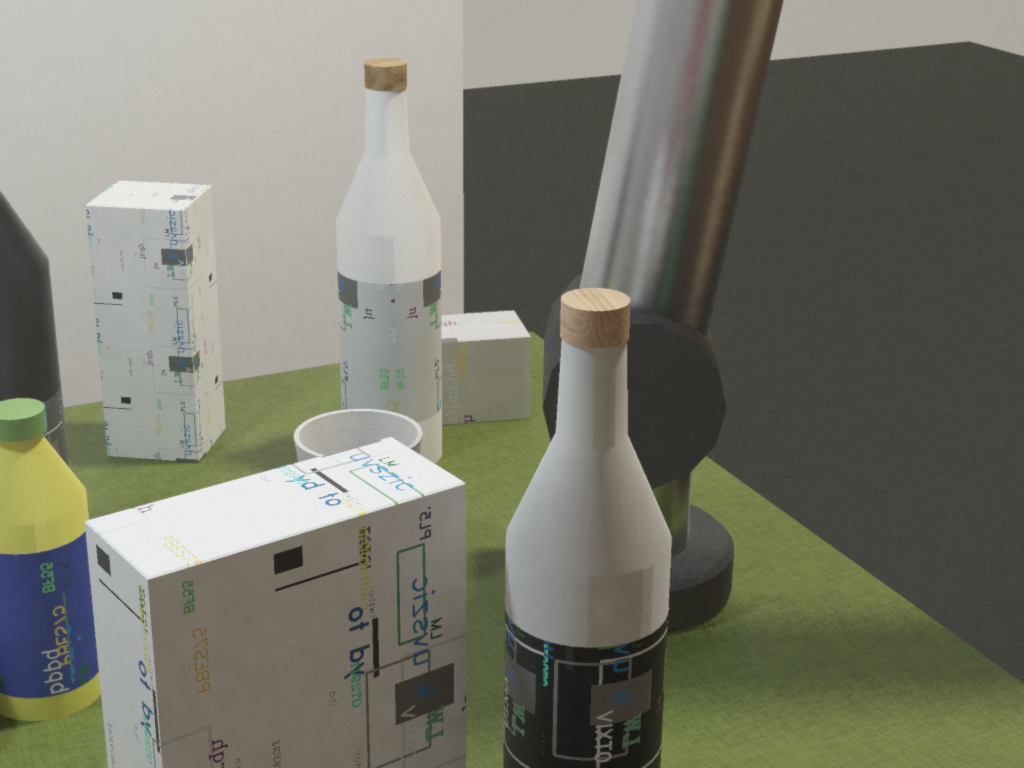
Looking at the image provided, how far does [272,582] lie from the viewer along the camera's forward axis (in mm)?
728

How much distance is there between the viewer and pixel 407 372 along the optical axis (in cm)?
125.2

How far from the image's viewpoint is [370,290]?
1226mm

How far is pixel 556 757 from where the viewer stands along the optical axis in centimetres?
78.8

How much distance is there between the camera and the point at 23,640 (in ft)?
3.121

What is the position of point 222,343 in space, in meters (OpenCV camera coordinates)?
(-0.276, -0.039, 1.631)

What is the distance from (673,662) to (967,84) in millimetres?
5551

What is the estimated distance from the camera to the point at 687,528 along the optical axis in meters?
1.100

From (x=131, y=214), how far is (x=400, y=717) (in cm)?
55.6

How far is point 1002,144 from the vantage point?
5.397 m

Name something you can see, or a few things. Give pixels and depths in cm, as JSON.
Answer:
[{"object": "box", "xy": [157, 319], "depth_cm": 125.4}]

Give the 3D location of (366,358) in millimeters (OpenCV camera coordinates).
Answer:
(-106, -19, 1248)

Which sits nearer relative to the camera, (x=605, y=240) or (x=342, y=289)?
(x=605, y=240)

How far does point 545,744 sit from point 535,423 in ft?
1.959

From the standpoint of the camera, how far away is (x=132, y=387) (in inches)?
50.31

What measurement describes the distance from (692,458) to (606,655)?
28.1cm

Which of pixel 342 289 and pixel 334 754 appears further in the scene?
pixel 342 289

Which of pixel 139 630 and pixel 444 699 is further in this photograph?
pixel 444 699
